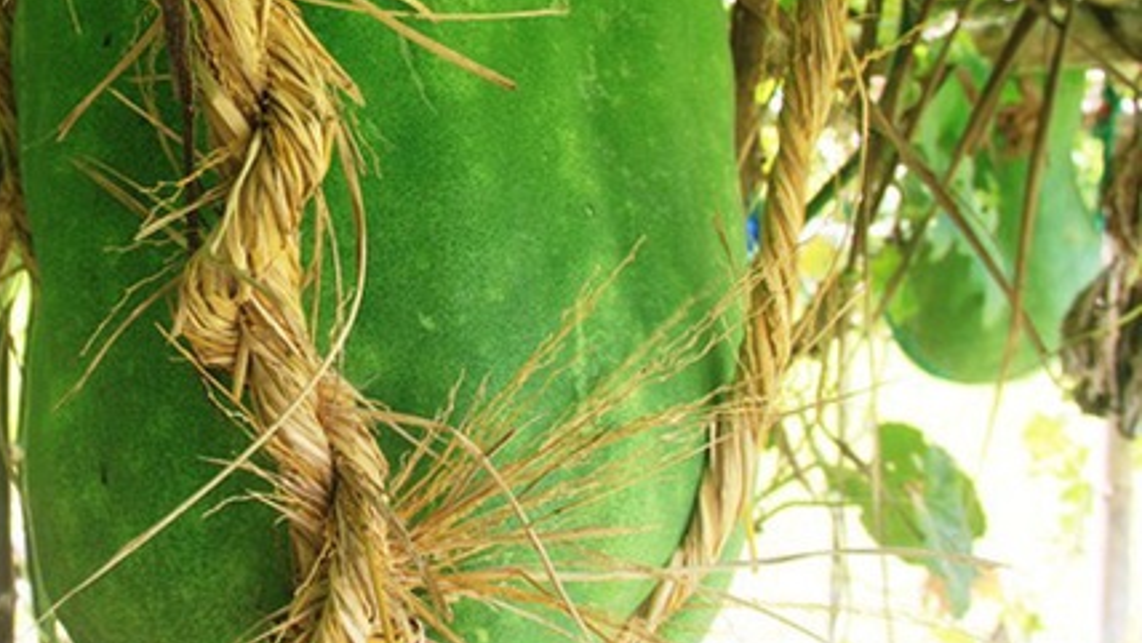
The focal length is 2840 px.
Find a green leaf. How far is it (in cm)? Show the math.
Location: (919, 508)
Edges: (879, 425), (969, 604)
Size in pixels = √((969 − 879)² + (604 − 425)²) = 200 px
True size ≈ 16.7 cm
Distance = focal length × true size ÷ size in pixels = 2840 × 16.7 ÷ 200 = 237.1 cm
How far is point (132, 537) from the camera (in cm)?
150.4
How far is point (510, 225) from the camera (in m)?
1.502
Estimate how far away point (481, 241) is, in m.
1.493
